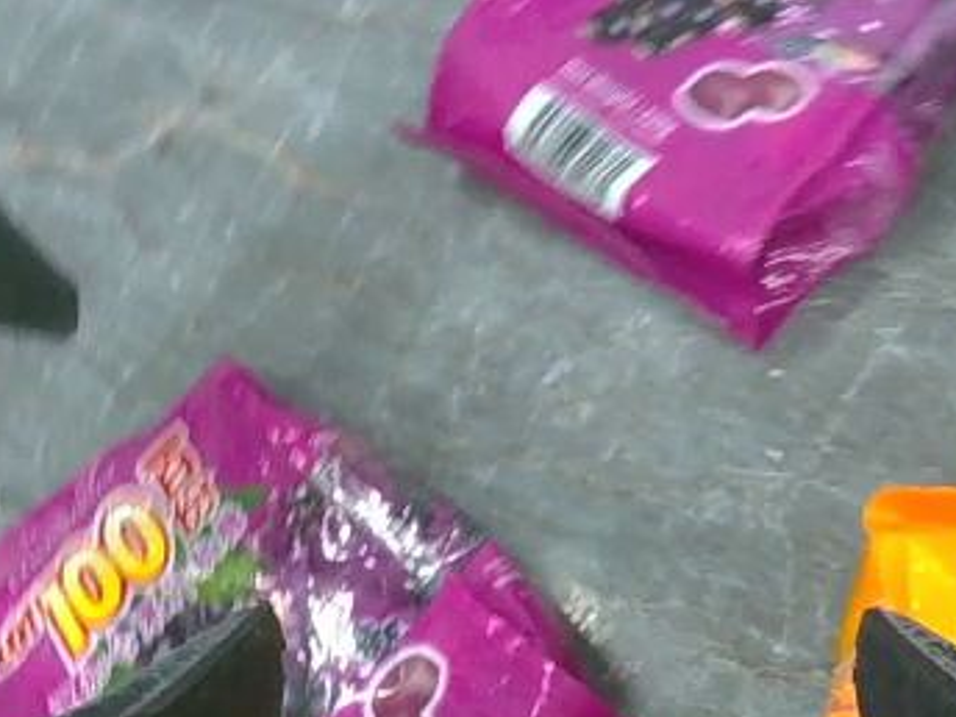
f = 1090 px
> Starting at the middle of the photo, does the path to the purple candy bag at <712, 68> head towards or away from the left border?
away from
> Suppose the image is cut in two down the middle and only the right piece is saved. Is the part of the purple candy bag at <712, 68> in the saved piece?
yes
